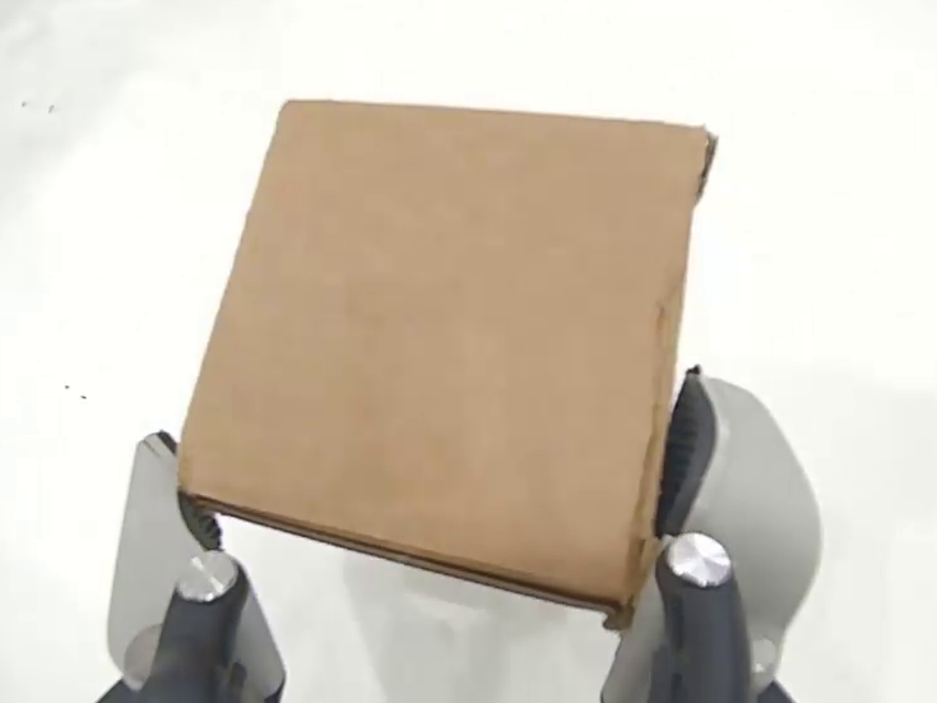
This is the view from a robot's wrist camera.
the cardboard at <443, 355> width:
7.9 centimetres
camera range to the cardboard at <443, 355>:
9.9 centimetres
